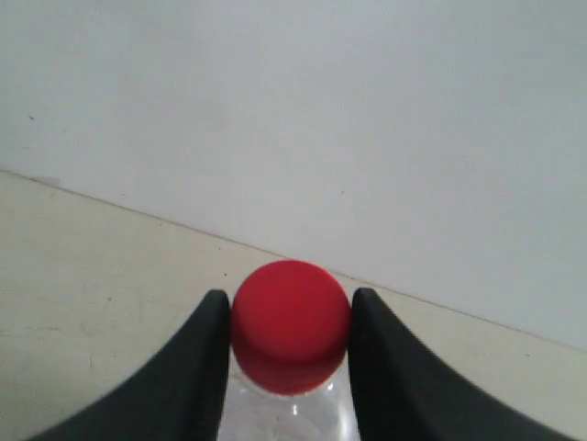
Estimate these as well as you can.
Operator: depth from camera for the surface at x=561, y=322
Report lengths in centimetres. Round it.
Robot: about 44 centimetres
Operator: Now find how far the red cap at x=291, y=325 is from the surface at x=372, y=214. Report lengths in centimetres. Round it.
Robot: about 25 centimetres
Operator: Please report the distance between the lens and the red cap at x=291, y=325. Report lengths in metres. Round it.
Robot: about 0.11 metres
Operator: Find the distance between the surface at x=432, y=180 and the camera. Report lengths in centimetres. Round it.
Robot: about 32 centimetres
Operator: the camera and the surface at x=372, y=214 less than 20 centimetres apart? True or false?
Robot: false
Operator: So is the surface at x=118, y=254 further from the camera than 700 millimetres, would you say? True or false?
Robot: false
